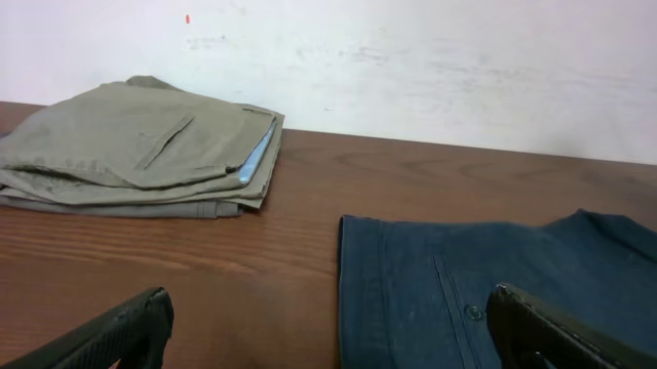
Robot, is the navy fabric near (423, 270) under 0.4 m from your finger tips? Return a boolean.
true
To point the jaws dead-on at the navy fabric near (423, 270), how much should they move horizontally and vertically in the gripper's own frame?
right: 0.091 m and down: 0.146 m
